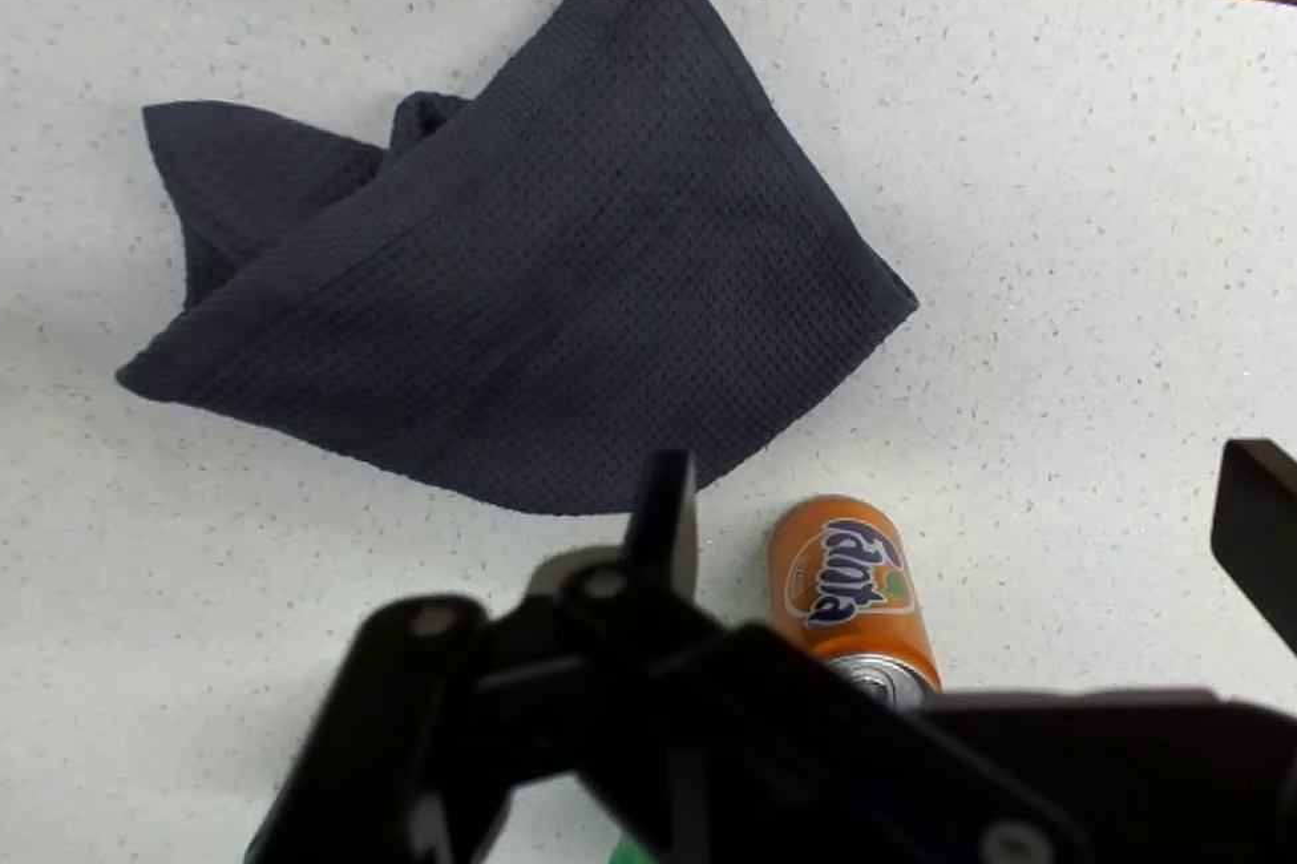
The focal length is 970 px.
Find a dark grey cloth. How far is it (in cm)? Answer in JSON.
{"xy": [568, 287], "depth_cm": 32.4}
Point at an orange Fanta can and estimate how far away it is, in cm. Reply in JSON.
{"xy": [845, 600], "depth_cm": 34.0}
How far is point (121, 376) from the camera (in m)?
0.302
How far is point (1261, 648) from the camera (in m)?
0.435
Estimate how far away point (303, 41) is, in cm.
33.4
